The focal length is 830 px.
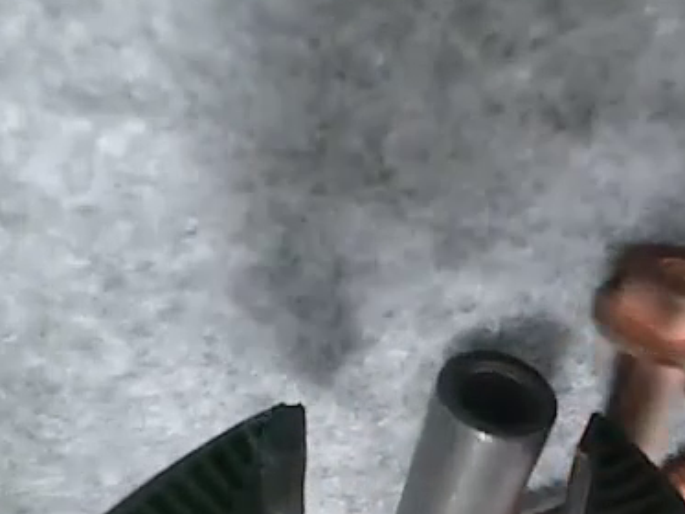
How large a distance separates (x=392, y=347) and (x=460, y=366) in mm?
11

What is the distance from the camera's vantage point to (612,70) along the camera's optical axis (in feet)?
0.33

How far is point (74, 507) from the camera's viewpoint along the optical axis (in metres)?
0.14

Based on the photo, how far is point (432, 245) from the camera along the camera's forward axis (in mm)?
113

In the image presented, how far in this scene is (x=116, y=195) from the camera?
0.347ft

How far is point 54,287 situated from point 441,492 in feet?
0.20

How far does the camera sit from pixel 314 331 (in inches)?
4.77

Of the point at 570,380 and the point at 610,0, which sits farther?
the point at 570,380

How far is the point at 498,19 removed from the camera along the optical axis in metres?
0.10

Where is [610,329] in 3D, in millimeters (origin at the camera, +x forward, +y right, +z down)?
(112, 37, 10)

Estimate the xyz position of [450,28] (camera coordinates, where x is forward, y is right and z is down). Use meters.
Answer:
(0.095, 0.012, -0.026)

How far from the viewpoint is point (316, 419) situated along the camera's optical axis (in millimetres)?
133

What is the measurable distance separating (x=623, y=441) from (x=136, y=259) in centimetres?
7.1

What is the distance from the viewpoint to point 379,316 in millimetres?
120

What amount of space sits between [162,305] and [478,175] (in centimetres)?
4.7

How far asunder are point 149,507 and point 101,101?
0.158 ft

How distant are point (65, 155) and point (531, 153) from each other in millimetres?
58

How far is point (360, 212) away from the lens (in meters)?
0.11

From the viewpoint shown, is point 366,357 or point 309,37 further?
point 366,357

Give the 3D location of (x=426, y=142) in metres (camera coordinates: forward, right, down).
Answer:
(0.103, 0.011, -0.014)

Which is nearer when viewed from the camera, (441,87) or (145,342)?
(441,87)
